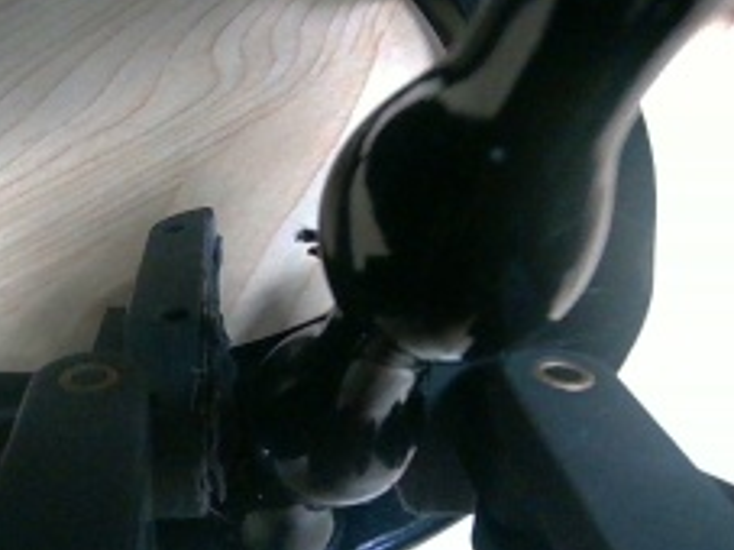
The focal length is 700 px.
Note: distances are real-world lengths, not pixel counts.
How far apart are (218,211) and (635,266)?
0.294 feet

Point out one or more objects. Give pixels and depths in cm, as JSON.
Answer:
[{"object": "glossy black knob", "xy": [347, 418], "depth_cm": 7.9}]

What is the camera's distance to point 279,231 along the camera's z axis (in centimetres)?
14.5

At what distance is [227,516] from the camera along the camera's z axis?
0.089 m

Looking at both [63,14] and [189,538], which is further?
[63,14]

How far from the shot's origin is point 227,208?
0.473 ft

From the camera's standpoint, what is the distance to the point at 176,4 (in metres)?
0.180

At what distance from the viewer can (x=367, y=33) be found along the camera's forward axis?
7.62 inches

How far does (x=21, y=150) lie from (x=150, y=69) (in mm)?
40

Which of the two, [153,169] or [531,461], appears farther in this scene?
[153,169]

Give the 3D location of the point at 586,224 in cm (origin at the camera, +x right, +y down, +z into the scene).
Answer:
(1.7, -0.4, 6.1)

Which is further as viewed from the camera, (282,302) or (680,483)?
(282,302)

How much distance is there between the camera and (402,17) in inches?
7.98

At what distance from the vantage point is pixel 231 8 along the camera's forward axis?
7.29 inches

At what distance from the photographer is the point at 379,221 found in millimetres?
63

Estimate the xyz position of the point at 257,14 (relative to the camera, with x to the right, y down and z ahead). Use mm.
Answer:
(-30, -70, 186)

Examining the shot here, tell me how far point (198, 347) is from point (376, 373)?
21mm

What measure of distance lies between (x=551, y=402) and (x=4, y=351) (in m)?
0.088
